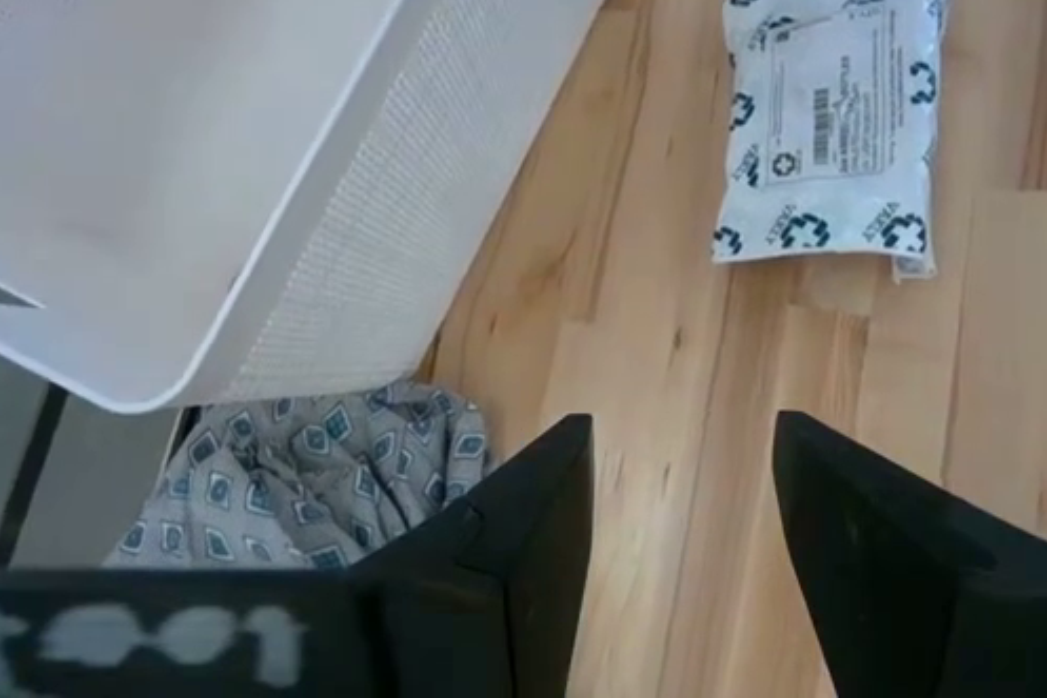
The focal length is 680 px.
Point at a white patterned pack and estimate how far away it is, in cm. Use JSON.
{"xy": [833, 104], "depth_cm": 35.4}
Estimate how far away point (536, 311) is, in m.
0.424
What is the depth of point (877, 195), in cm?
33.3
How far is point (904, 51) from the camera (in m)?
0.344
